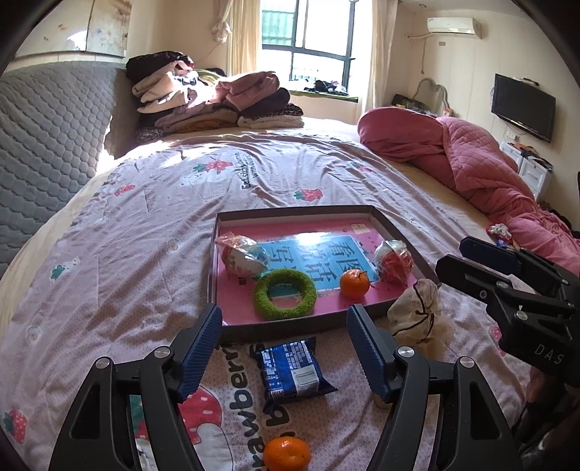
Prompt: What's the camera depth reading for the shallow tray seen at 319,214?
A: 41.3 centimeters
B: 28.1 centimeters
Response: A: 41.3 centimeters

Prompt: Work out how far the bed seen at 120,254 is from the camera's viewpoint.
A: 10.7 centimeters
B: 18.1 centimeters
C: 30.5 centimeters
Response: C: 30.5 centimeters

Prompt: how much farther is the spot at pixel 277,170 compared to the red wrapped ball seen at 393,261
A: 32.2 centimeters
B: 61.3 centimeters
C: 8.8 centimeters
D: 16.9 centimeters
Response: A: 32.2 centimeters

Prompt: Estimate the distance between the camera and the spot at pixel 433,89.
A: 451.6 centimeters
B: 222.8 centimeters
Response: B: 222.8 centimeters

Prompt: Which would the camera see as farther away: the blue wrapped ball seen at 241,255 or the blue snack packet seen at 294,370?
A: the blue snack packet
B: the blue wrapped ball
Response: B: the blue wrapped ball

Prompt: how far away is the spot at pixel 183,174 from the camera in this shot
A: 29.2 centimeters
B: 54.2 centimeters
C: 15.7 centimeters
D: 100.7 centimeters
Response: B: 54.2 centimeters

